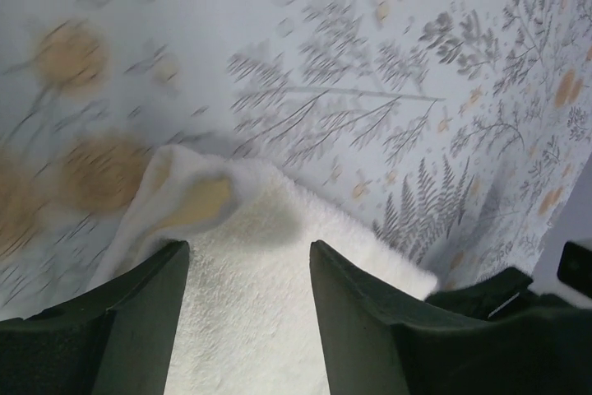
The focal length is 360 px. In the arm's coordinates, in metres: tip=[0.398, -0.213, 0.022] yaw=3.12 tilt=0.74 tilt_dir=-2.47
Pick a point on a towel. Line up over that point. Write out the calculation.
Towel: at (215, 202)
Where the gripper would land: (232, 235)
Error right in the picture ≈ -0.009 m
Error up in the picture ≈ 0.020 m
Picture right, in the arm's axes = (cos(yaw), sin(yaw)) = (cos(3.12), sin(3.12)) = (-1.000, 0.022)
Picture up, in the arm's axes = (-sin(yaw), cos(yaw)) = (-0.022, -1.000)
Move = error right × picture right + error up × picture up = -0.009 × (-1.000, 0.022) + 0.020 × (-0.022, -1.000) = (0.009, -0.020) m
New position = tip + move = (0.398, -0.213) + (0.009, -0.020) = (0.407, -0.233) m
Distance to move = √(0.009² + (-0.020)²) = 0.022 m
Lined up already (within 0.02 m)? 0.022 ≥ 0.02, so no
